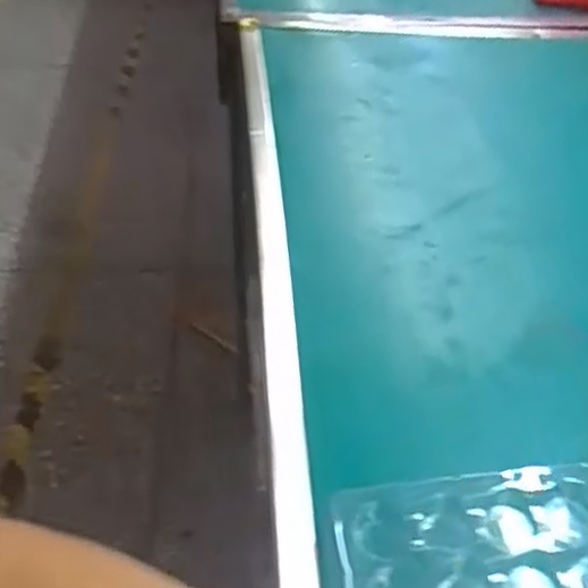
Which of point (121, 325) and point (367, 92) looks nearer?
point (367, 92)

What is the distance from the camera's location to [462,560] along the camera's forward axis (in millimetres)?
363

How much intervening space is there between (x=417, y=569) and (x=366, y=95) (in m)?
0.529

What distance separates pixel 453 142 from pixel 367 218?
145 mm

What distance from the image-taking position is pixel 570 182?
25.45 inches

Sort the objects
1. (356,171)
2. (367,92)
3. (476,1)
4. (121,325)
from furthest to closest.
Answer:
(121,325)
(476,1)
(367,92)
(356,171)

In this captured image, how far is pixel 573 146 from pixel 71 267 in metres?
1.320

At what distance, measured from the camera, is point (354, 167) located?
675 mm

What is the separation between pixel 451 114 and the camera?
0.744 meters

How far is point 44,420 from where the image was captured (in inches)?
54.33

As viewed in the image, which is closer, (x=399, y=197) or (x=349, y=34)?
(x=399, y=197)

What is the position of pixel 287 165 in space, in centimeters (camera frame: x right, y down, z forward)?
(-0.6, -11.6, 68.1)

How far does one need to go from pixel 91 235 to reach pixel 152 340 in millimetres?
422

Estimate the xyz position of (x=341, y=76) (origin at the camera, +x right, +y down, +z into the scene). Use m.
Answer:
(0.052, -0.237, 0.809)

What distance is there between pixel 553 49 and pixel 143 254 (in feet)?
3.685

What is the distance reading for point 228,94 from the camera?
1.462 metres

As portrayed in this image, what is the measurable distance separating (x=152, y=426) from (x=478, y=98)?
0.868 meters

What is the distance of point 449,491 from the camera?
38.9cm

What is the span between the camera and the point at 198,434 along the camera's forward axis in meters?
1.369

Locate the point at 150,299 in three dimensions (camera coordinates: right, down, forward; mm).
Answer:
(-320, 11, 1728)

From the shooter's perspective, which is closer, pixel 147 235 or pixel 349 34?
pixel 349 34

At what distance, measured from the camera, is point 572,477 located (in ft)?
1.300

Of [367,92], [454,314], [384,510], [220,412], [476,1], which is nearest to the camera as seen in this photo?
[384,510]
